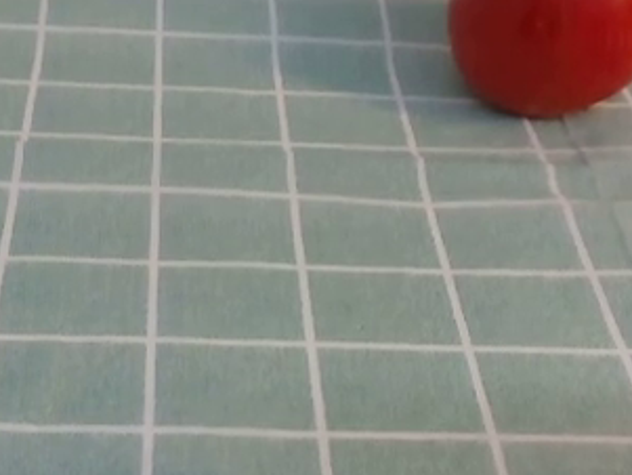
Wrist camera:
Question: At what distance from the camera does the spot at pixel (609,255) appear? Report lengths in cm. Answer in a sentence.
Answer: The estimated depth of the spot at pixel (609,255) from the camera is 46 cm.

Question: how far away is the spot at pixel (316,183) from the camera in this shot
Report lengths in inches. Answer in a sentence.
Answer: The z-distance from the camera to the spot at pixel (316,183) is 19 in.

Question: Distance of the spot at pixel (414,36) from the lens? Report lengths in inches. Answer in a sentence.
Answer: The distance between the lens and the spot at pixel (414,36) is 24 in.

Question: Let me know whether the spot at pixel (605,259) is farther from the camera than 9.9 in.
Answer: yep

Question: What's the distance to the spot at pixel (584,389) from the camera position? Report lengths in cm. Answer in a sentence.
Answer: In camera coordinates, the spot at pixel (584,389) has a depth of 40 cm.

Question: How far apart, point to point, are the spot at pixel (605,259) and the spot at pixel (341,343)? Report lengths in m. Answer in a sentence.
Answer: A straight line from the spot at pixel (605,259) to the spot at pixel (341,343) would be 0.11 m long.

